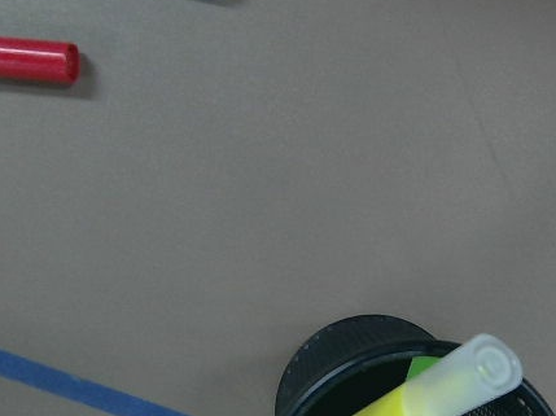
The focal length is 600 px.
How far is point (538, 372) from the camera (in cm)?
26.8
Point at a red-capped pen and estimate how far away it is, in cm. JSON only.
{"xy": [5, 57], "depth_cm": 22.8}
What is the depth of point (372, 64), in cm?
25.6
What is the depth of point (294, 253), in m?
0.255
